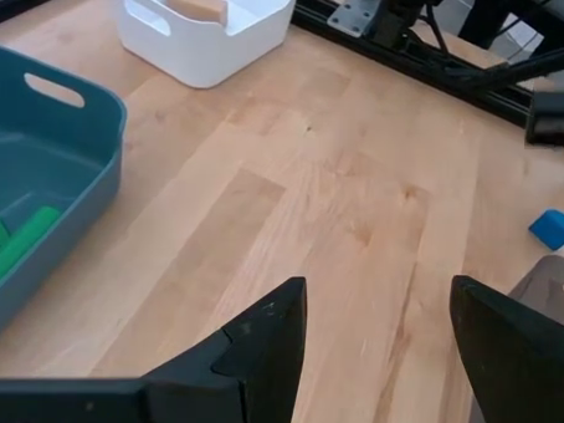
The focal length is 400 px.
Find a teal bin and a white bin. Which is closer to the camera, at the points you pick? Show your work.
Teal bin: pixel (30, 147), depth ≈ 33.2 cm
White bin: pixel (201, 50), depth ≈ 39.3 cm
Comparison: 33.2 < 39.3
Closer: teal bin
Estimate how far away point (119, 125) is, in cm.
28.2
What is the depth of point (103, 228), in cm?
31.4
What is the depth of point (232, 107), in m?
0.432
